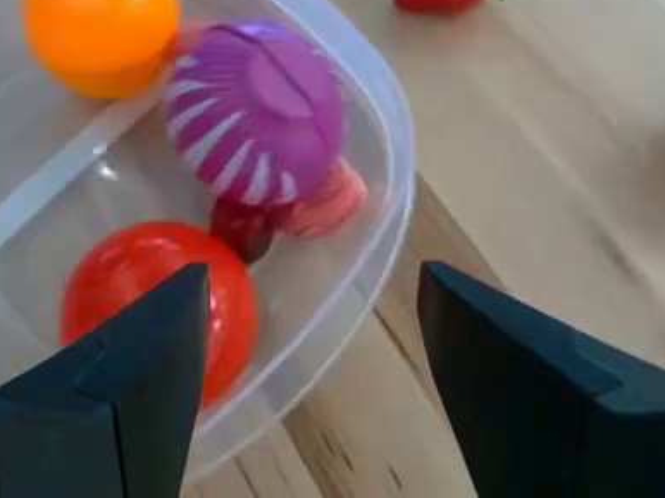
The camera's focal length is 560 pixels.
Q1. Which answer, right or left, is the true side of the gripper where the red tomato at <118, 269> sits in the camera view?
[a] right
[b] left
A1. b

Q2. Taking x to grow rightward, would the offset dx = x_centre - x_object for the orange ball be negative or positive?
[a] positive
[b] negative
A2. a

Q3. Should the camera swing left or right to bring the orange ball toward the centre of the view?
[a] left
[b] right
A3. a

